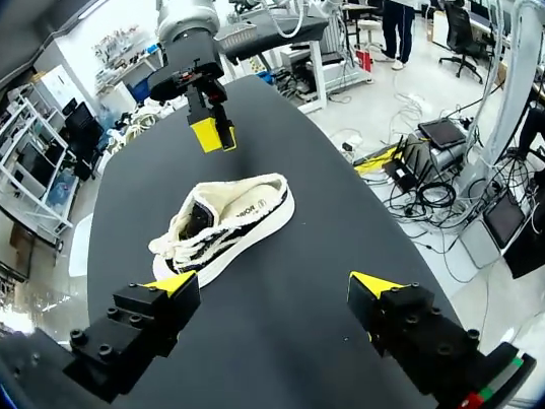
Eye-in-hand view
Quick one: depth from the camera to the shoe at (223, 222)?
~24.9 cm
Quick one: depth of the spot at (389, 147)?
~125.3 cm
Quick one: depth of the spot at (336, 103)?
~164.1 cm
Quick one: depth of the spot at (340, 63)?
~143.7 cm
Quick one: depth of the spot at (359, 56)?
~162.2 cm
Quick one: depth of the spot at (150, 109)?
~116.8 cm
